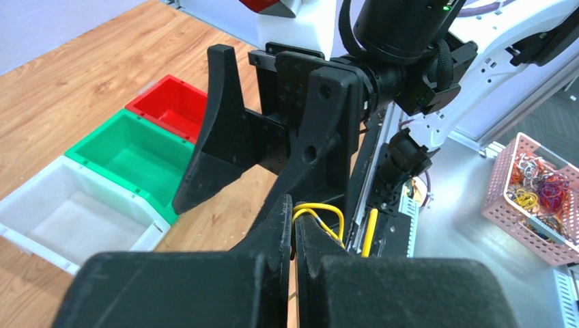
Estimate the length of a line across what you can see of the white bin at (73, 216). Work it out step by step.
Actual span ≈ 12.7 cm
Edge pixels: (57, 266), (104, 178)
Apparent span = sqrt((104 - 57)^2 + (266 - 178)^2) = 100 px
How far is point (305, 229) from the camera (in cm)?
10.0
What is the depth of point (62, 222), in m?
0.444
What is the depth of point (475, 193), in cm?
73.5
